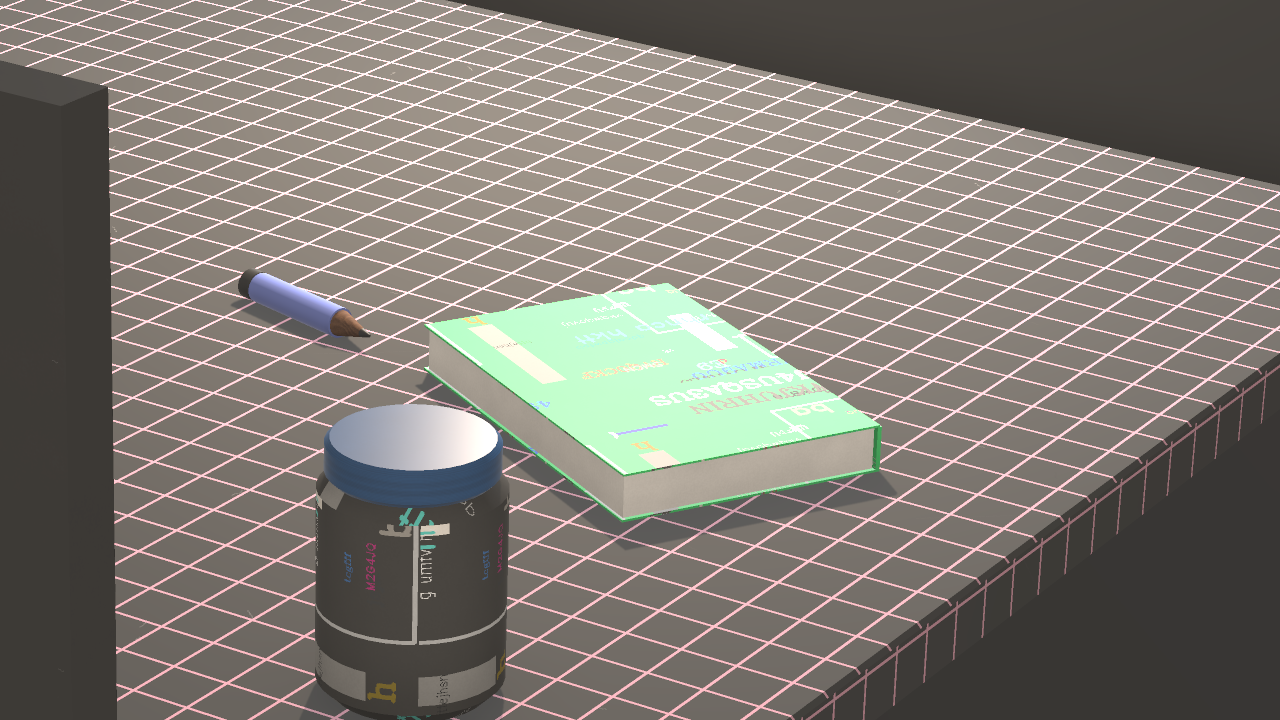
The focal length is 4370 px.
Input: Identify whichever of the book at pixel column 651, row 401 and the jar at pixel column 411, row 563 lies farther from the camera. Answer in a sentence.
Output: In this photo, of the book at pixel column 651, row 401 and the jar at pixel column 411, row 563, the more distant one is the book.
Input: What's the depth to point column 261, row 557? Roughly is fine. Answer in a sentence.
Output: Point column 261, row 557 sits 6 feet from the camera.
Input: Point column 515, row 467 — depth? Roughly is fine. Answer in a sentence.
Output: The estimated depth of point column 515, row 467 from the camera is 6 feet.
